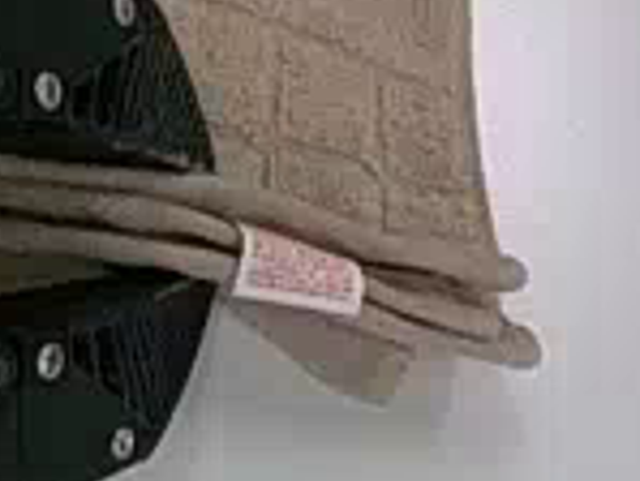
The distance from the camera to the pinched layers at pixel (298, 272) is 22.6 cm.
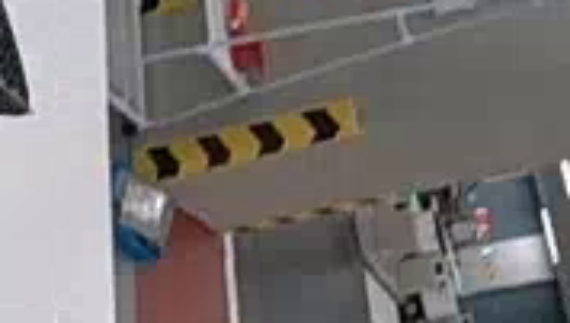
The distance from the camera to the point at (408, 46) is 223.1 cm.
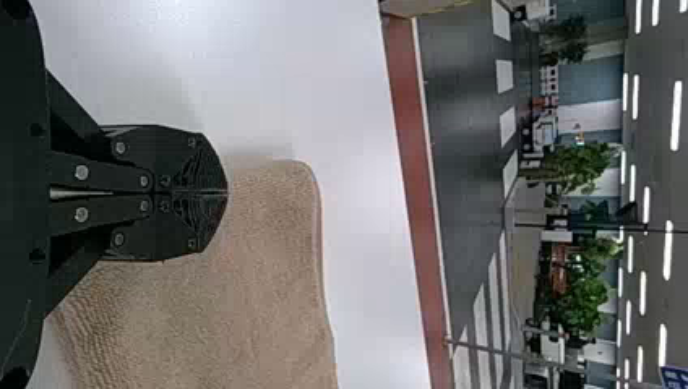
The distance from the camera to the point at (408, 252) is 50.7 cm.
